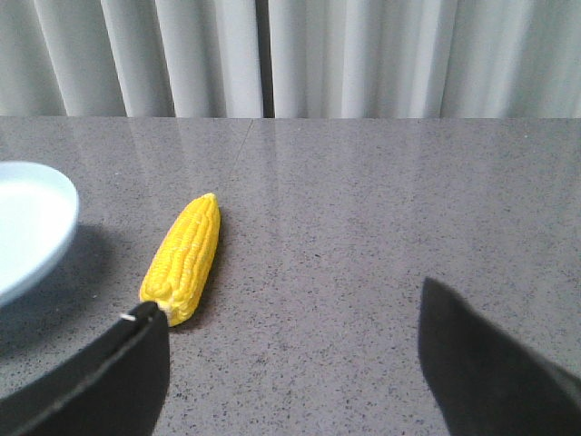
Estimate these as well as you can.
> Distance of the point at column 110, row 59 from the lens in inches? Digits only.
29.7
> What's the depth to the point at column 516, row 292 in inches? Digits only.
15.6
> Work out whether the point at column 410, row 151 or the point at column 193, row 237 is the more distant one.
point at column 410, row 151
